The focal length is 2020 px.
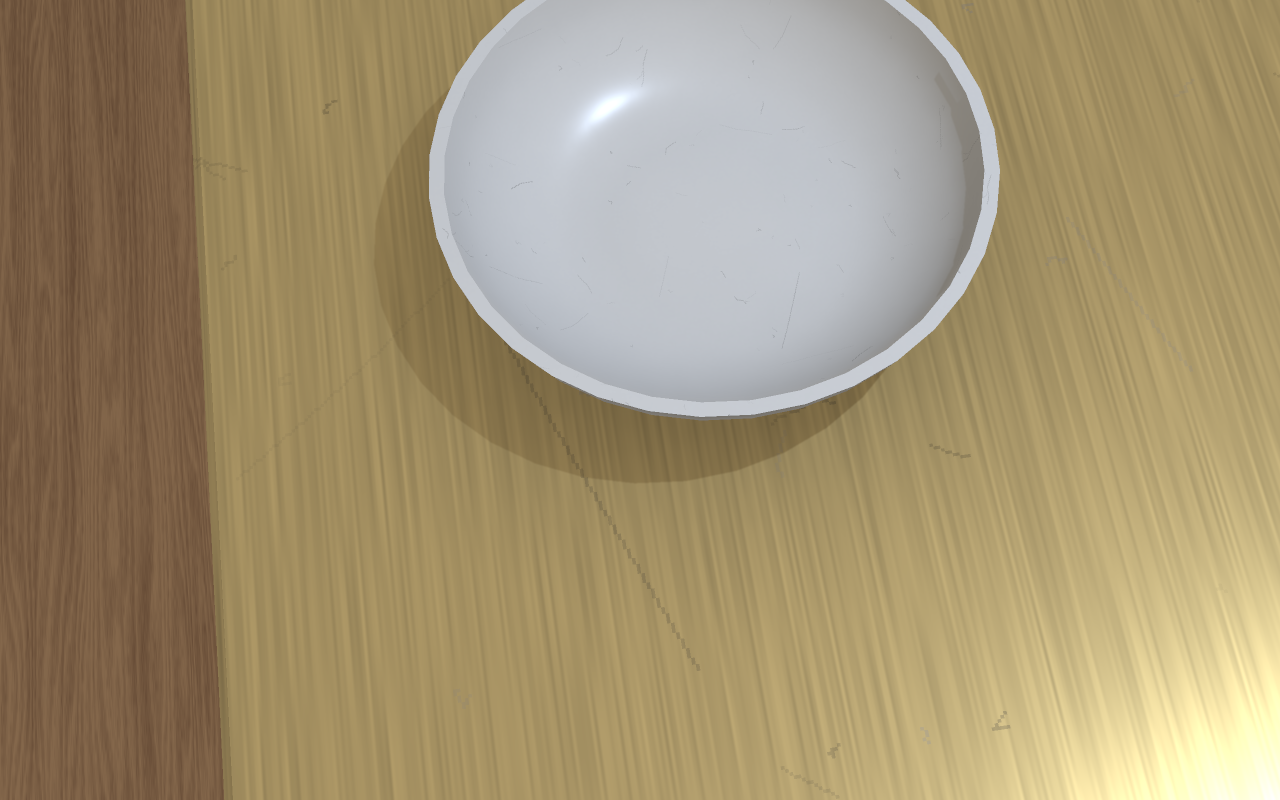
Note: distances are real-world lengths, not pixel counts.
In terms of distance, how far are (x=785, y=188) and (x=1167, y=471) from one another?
96 mm

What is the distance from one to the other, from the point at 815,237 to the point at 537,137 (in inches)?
2.42

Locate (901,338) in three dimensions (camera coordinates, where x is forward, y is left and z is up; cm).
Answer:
(37.6, -4.9, 1.1)

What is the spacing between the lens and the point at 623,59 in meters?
0.427

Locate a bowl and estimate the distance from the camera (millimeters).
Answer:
(713, 195), 418 millimeters

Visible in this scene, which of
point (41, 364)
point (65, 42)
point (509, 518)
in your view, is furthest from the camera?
point (65, 42)

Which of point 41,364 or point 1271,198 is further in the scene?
point 41,364

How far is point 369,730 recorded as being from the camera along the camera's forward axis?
1.220ft

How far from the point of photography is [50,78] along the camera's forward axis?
1240 mm

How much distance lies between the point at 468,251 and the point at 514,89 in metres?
0.042

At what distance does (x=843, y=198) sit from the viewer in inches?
16.40

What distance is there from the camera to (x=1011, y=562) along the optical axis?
0.383 m

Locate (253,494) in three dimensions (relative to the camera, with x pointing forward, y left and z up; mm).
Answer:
(395, 76, -18)

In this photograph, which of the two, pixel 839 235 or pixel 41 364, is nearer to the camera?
pixel 839 235

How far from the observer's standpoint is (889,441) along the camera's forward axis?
395mm

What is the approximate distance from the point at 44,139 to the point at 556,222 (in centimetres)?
88.2

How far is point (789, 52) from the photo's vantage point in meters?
0.426

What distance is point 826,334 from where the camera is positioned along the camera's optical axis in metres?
0.400
